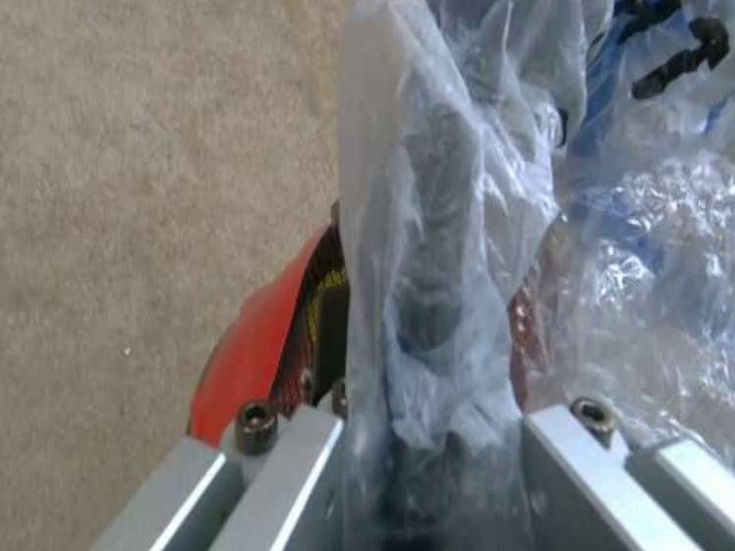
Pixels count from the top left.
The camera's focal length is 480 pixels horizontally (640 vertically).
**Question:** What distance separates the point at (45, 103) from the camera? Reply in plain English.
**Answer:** It's 19.0in away.

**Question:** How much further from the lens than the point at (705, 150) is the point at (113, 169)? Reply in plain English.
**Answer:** Depth difference is 13.0in.

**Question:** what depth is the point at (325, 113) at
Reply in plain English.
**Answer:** 27.2in or so.

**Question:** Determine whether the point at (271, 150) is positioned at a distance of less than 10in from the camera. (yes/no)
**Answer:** no

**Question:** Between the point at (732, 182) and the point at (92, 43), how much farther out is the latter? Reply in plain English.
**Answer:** My estimate is 14.4in.

